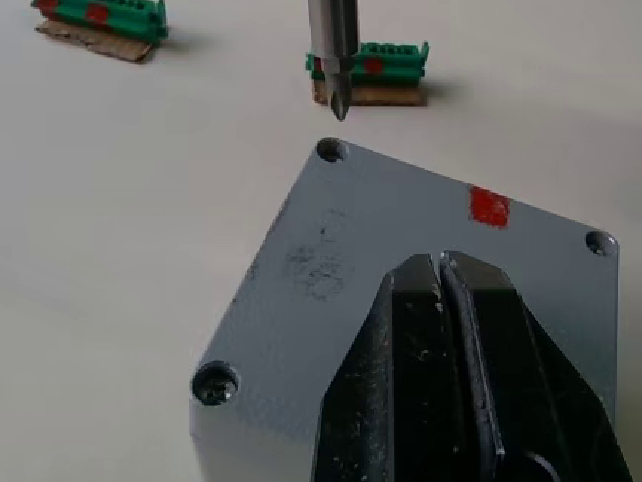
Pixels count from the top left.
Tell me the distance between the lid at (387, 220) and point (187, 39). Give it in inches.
~6.1 inches

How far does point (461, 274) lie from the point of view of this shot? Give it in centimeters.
~8.7 centimeters

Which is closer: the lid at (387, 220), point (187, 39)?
the lid at (387, 220)

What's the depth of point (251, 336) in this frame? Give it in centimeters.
~11.0 centimeters

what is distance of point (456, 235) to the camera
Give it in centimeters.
~13.1 centimeters

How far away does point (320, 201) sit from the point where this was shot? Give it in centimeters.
~13.1 centimeters

